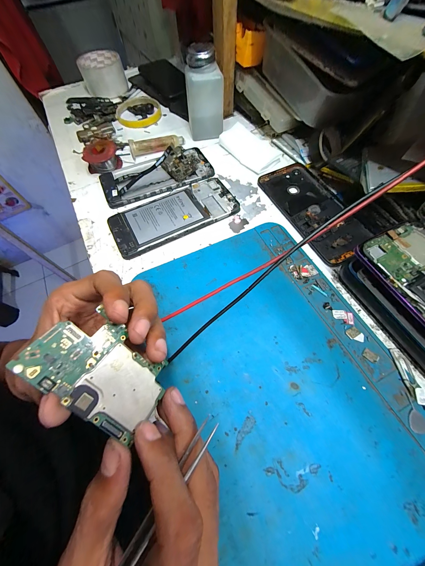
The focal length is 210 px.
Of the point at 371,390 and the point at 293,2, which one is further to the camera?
the point at 293,2

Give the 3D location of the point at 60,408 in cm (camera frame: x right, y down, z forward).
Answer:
(-6.5, 5.4, 8.9)

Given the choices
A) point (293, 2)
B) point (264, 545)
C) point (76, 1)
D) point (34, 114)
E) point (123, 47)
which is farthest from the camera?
point (76, 1)

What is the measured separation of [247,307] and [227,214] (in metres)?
0.126

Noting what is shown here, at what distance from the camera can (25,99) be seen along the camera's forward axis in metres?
0.877

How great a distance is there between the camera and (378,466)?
153 mm

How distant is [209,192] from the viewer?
28.9cm

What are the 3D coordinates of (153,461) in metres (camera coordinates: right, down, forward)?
(-0.026, 0.079, 0.093)

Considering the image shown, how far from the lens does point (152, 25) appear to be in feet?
1.762

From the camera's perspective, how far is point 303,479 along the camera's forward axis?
151 millimetres

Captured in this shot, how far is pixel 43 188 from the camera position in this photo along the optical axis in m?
1.091

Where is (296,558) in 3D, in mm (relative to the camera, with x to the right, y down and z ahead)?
(54, 176, 133)

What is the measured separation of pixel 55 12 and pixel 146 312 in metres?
2.067

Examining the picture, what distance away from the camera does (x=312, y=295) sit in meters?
0.217

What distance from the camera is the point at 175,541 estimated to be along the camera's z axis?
0.077m

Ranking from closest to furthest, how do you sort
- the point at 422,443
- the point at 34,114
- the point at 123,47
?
the point at 422,443 < the point at 123,47 < the point at 34,114

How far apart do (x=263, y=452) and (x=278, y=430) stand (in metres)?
0.020

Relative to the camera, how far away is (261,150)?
349 mm

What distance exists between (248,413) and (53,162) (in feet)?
4.545

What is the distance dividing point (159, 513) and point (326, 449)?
0.451 ft

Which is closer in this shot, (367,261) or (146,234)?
(367,261)

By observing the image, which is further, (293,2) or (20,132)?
(20,132)

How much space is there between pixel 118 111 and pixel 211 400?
1.696 feet
